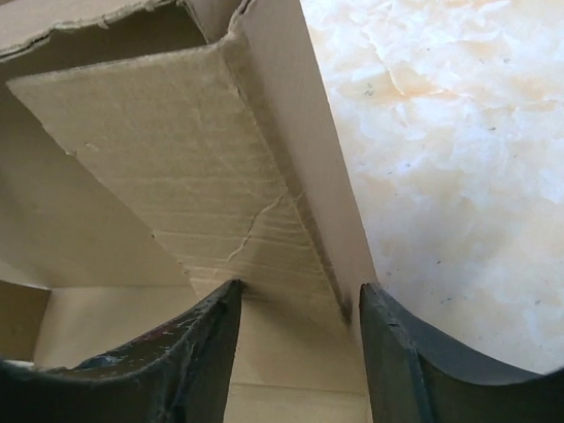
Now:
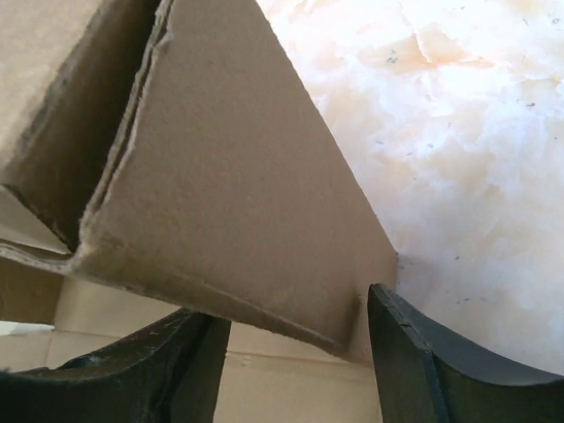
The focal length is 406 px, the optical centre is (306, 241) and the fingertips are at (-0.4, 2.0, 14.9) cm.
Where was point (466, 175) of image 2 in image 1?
[441, 190]
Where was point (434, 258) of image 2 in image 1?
[418, 263]
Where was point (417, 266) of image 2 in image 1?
[403, 272]
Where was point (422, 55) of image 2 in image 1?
[395, 88]
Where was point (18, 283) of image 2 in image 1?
out of view
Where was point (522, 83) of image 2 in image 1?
[483, 110]
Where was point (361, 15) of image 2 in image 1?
[339, 55]
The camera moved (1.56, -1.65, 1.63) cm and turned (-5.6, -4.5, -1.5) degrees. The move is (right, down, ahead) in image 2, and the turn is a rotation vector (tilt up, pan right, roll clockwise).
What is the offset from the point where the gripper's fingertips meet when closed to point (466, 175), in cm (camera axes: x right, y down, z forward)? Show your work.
Match in image 1: (441, 190)
Lens distortion: small
Without the rotation = (441, 190) rotated by (5.6, 4.5, 1.5) degrees = (482, 151)
Parallax in y = 151 - 175 = -24 px
Pixels from centre = 151 - 241 = -90 px
Depth = (focal length · move down - pixels from centre · move ahead) / parallax = (406 · (-1.65) - (-90) · 1.63) / (-24) = (-669.9 - (-146.7)) / (-24) = -523.2 / (-24) = 21.8 cm
Right of the camera = (x - centre x) · depth / focal length = (466 - 306) · 21.8 / 406 = 8.6 cm
Down from the camera = (y - centre y) · depth / focal length = (175 - 241) · 21.8 / 406 = -3.5 cm
From the fingertips = (right, down, depth) - fingertips = (8.6, -3.5, 21.8) - (-0.4, 2.0, 14.9) = (9.0, -5.5, 6.9) cm
Would the fingertips close on that exact spot? no
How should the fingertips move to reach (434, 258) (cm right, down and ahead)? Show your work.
Match in image 1: (418, 263)
Lens distortion: small
Without the rotation = (418, 263) rotated by (5.6, 4.5, 1.5) degrees = (453, 227)
Parallax in y = 227 - 258 = -31 px
Pixels from centre = 227 - 241 = -14 px
Depth = (focal length · move down - pixels from centre · move ahead) / parallax = (406 · (-1.65) - (-14) · 1.63) / (-31) = (-669.9 - (-22.82)) / (-31) = -647.08 / (-31) = 20.9 cm
Right of the camera = (x - centre x) · depth / focal length = (434 - 306) · 20.9 / 406 = 6.6 cm
Down from the camera = (y - centre y) · depth / focal length = (258 - 241) · 20.9 / 406 = 0.9 cm
From the fingertips = (right, down, depth) - fingertips = (6.6, 0.9, 20.9) - (-0.4, 2.0, 14.9) = (7.0, -1.1, 6.0) cm
Would the fingertips close on that exact spot? no
